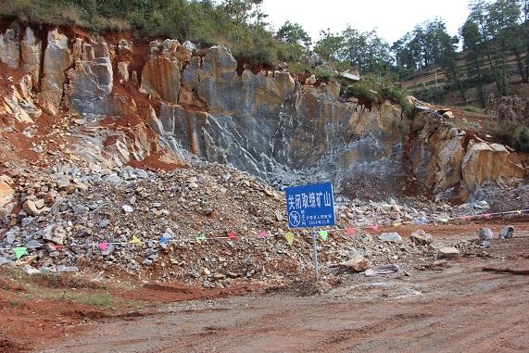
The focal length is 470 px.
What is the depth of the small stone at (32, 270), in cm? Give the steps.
Edge pixels: (24, 267), (40, 273)
True size ≈ 33.8 cm
Apparent size = √((40 − 24)² + (273 − 267)²) = 17 px
Distance from the camera = focal length × true size / apparent size = 470 × 33.8 / 17 = 934.5 cm
